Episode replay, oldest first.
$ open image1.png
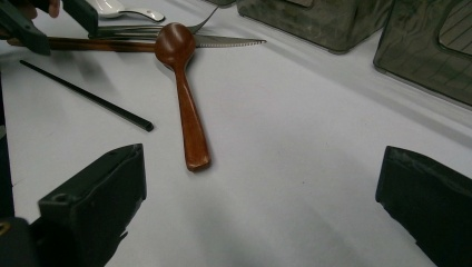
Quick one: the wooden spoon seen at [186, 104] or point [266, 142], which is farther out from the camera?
The wooden spoon seen at [186, 104]
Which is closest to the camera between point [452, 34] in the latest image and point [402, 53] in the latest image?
Point [452, 34] in the latest image
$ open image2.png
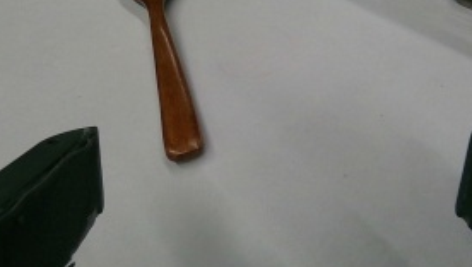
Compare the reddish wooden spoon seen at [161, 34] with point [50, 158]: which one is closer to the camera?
Point [50, 158]
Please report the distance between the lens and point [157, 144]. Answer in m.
Roughly 0.162 m
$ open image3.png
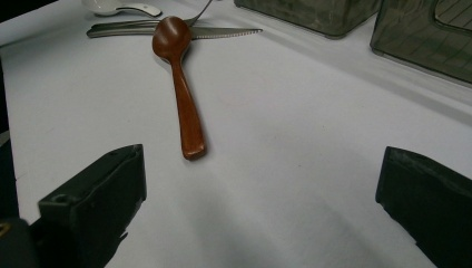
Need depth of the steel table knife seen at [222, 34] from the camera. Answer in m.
Roughly 0.246 m
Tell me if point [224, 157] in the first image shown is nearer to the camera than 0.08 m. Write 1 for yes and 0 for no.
0
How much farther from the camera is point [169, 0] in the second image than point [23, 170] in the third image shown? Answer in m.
0.051 m
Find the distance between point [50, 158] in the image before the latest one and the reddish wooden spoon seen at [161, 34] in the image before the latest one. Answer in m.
Roughly 0.139 m
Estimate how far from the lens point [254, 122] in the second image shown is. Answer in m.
Roughly 0.160 m
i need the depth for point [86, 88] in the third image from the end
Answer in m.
Roughly 0.236 m
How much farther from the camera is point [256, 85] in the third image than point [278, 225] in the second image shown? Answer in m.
0.056 m
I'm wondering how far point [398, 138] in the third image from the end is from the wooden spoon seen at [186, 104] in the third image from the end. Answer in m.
Roughly 0.143 m
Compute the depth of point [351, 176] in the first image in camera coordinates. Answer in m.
Roughly 0.135 m
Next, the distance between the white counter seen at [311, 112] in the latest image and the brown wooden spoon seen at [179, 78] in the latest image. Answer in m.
Roughly 0.107 m
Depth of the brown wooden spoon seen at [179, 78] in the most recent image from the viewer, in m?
Roughly 0.198 m
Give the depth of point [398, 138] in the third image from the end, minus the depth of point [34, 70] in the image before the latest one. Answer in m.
-0.062 m
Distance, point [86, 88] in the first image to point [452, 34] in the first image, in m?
Roughly 0.289 m
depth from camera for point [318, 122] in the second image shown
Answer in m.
Roughly 0.154 m
